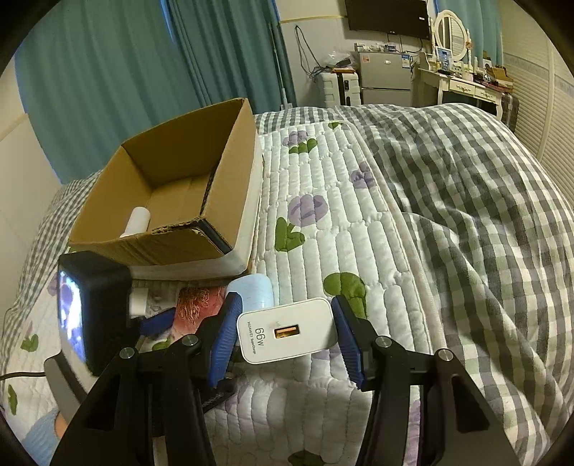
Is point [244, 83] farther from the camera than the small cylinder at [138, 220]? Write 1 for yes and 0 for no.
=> 1
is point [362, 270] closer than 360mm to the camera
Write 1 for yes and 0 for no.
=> 1
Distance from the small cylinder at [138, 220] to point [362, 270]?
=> approximately 300mm
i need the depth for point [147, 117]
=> approximately 1108mm
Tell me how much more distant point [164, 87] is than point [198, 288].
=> approximately 992mm
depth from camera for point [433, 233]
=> approximately 142mm
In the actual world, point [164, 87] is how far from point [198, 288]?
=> approximately 1810mm
